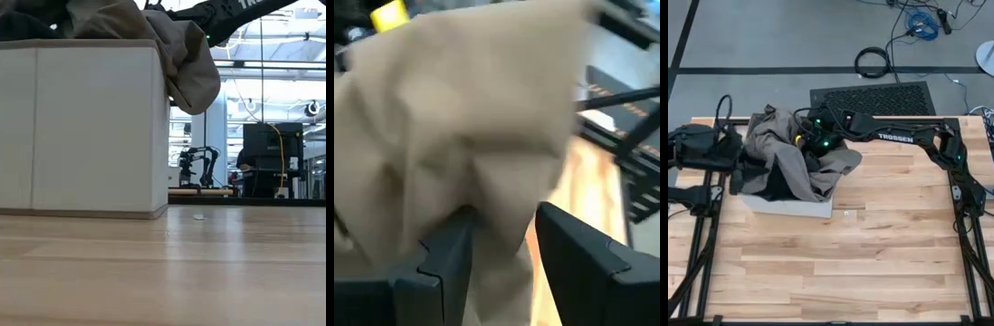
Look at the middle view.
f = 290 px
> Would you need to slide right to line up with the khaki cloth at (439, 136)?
No.
